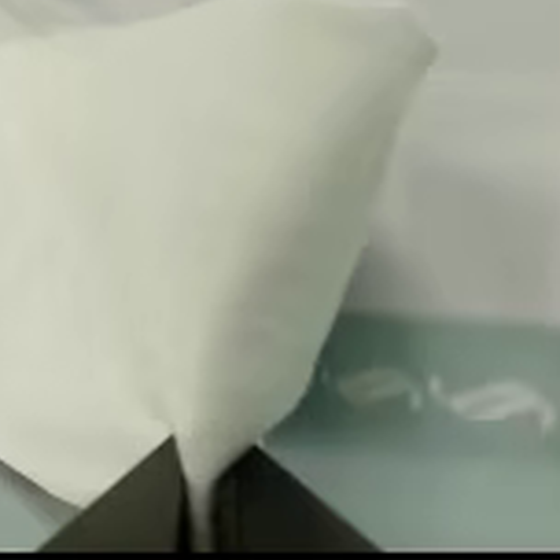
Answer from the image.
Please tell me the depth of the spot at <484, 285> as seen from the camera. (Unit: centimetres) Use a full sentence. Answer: From the lens, the spot at <484, 285> is about 20.2 centimetres away.
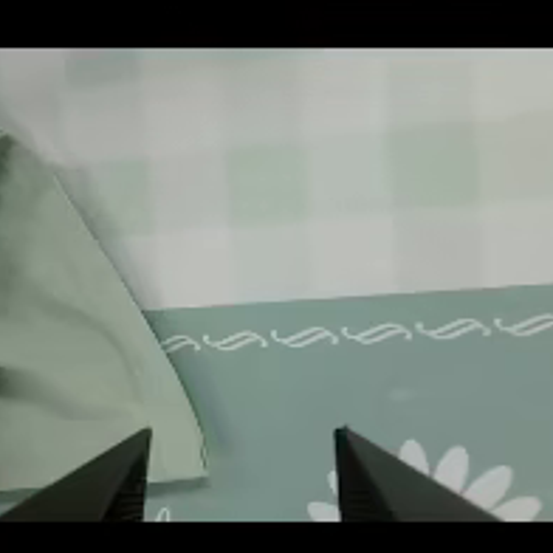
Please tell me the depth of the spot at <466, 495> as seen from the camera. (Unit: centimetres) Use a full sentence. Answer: From the lens, the spot at <466, 495> is about 31.7 centimetres away.
